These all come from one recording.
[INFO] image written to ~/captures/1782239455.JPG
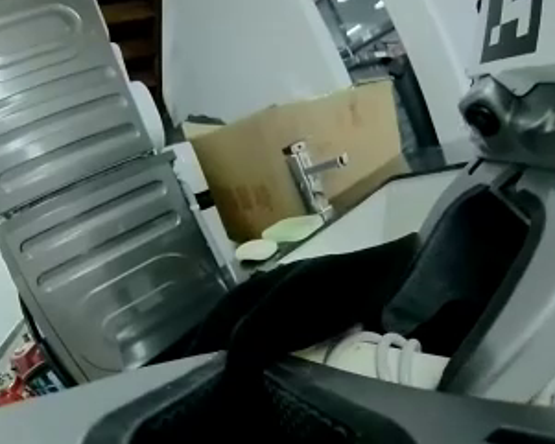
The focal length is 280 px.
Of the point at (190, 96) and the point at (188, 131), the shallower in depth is the point at (188, 131).
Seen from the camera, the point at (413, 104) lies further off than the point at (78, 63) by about 116.6 cm.
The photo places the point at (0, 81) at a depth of 45.7 cm.
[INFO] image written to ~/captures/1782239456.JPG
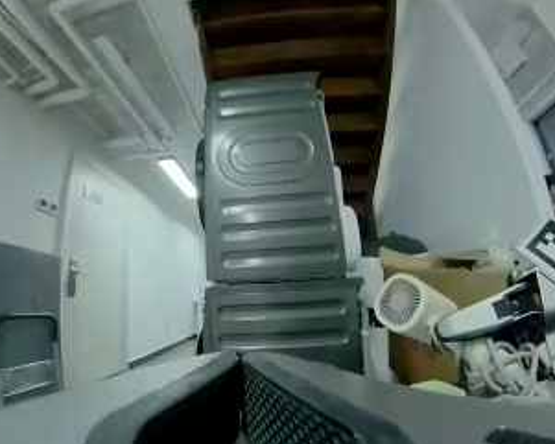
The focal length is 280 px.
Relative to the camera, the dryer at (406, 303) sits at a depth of 32.4 cm.
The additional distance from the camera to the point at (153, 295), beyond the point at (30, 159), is 185.9 cm.
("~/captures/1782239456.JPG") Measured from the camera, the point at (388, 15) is 151.4 cm away.
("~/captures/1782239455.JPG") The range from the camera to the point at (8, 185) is 48.7 cm.
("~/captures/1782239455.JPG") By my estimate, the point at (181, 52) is 184.4 cm from the camera.
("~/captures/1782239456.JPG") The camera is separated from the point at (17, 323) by 113.3 cm.
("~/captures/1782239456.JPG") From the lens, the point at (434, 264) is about 105.7 cm away.
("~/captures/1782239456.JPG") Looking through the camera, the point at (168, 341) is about 361.0 cm away.
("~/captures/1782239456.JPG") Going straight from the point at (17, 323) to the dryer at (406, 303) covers 187.9 cm.
